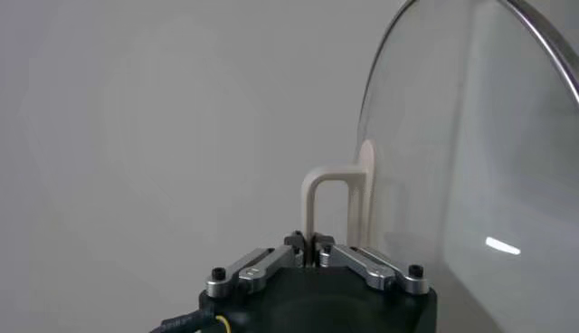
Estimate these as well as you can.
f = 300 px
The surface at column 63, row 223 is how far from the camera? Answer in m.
0.630 meters.

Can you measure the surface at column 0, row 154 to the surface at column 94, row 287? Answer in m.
0.338 meters.

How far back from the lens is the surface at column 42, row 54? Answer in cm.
56.5 centimeters.

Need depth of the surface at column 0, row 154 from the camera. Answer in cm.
61.0 centimeters.

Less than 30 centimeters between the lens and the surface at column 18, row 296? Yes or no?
No.

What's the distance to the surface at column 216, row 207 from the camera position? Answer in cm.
59.6 centimeters.

